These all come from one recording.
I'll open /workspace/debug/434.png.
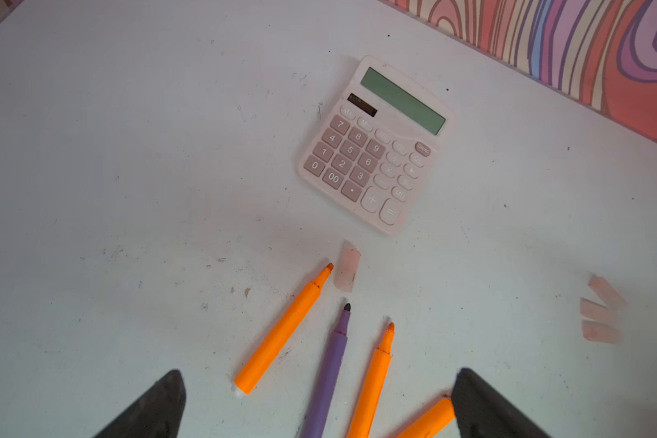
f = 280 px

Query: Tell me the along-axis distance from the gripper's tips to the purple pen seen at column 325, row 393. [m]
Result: 0.079m.
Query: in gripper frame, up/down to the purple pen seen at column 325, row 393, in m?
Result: Down: 0.118m.
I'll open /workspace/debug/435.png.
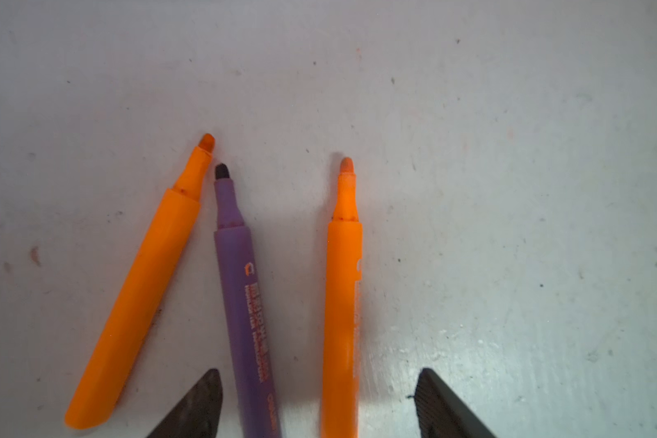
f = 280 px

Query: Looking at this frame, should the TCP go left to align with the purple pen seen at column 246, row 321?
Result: Yes.
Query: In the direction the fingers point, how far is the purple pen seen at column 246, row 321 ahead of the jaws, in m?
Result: 0.023m.
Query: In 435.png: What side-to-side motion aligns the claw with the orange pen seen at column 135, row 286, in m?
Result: Left: 0.072m.
